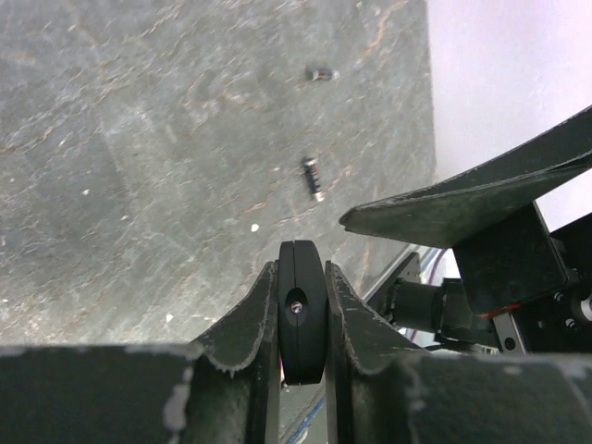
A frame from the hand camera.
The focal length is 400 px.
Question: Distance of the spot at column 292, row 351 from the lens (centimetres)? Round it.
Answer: Its depth is about 10 cm.

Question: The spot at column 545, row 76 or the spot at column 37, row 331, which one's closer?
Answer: Pretty sure it's the spot at column 37, row 331.

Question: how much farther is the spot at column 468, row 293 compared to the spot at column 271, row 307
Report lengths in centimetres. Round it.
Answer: Looks like 10 cm.

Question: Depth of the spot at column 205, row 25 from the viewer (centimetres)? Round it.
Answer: Roughly 27 cm from the viewpoint.

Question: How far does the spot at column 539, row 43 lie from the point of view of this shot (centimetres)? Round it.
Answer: Somewhere near 59 cm.

